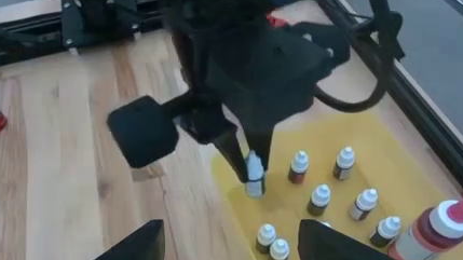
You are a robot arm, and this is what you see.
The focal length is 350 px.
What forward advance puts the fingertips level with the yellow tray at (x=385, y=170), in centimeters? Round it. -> roughly 29 cm
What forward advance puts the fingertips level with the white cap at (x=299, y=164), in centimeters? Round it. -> roughly 27 cm
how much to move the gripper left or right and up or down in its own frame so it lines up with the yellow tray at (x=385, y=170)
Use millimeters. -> 206 mm to the right; 85 mm down
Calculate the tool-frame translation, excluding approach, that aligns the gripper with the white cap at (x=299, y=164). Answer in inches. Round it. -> 4 in to the right; 3 in down
